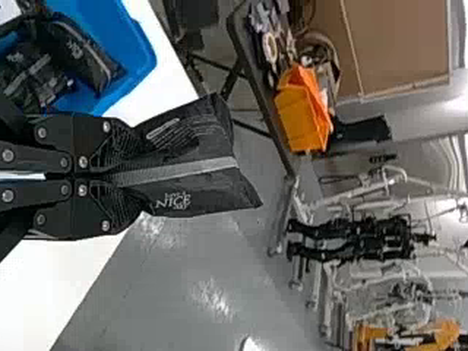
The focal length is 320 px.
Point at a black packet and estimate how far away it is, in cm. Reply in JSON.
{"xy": [76, 53], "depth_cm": 42.7}
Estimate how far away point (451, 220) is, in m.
4.511
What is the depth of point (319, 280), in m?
4.061
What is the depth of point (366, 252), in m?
3.033
